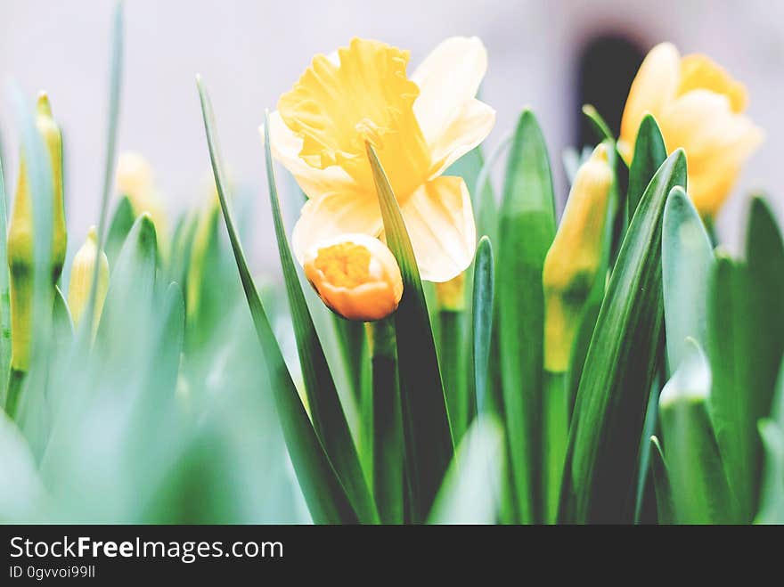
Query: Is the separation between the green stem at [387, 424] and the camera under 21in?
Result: yes
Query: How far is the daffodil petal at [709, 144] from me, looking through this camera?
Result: 14.0in
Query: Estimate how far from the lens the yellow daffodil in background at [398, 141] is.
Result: 12.3in
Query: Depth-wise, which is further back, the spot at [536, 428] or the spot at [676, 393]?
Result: the spot at [536, 428]
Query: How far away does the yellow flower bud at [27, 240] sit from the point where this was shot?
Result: 12.7in
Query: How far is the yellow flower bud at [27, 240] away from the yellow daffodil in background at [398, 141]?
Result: 4.9in
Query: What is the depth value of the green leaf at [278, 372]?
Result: 11.8in
